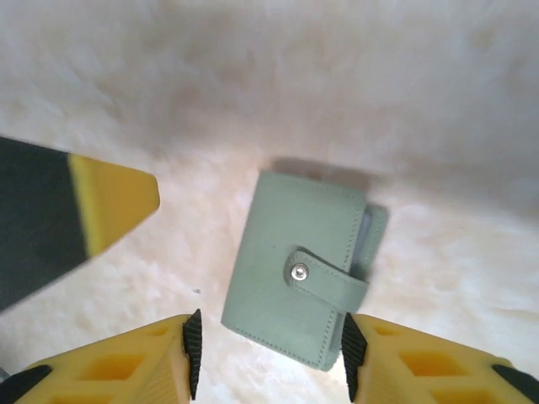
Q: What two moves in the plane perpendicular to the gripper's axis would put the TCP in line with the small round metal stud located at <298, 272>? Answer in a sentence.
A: It's 1.6 cm right and 4.4 cm down in the gripper's frame.
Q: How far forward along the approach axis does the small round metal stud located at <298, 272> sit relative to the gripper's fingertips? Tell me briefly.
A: Something like 8.5 cm.
